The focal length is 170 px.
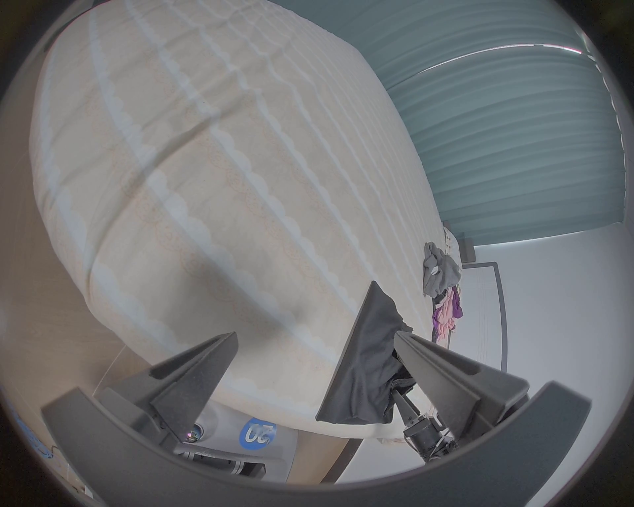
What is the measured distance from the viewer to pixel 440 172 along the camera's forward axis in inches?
47.29

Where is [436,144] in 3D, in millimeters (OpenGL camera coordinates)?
(978, 898, -1070)

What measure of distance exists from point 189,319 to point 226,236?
0.237 feet

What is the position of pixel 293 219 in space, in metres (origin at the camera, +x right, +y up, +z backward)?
(-0.025, 0.038, -0.185)

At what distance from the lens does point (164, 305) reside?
9.5 cm

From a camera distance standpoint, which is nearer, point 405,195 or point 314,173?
point 314,173

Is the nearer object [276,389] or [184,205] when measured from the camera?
[184,205]

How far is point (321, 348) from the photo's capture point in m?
0.191

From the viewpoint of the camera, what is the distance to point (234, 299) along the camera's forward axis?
13.3cm

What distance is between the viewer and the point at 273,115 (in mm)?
178

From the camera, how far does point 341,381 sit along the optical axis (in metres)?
0.191

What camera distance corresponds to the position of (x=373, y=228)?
1.017ft

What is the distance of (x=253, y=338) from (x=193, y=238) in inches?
3.87

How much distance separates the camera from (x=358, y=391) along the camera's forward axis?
0.662 feet

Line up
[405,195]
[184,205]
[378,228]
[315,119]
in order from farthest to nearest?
[405,195] > [378,228] > [315,119] > [184,205]

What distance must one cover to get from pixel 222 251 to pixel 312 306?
0.373 feet

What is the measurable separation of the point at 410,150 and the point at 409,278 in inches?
31.59

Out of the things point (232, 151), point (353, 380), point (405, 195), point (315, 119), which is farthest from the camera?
point (405, 195)

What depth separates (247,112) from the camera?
152mm

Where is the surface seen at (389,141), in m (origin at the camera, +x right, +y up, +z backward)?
(0.257, 0.396, -0.506)

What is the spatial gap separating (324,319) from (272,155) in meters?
0.201

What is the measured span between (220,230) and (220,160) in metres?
0.067
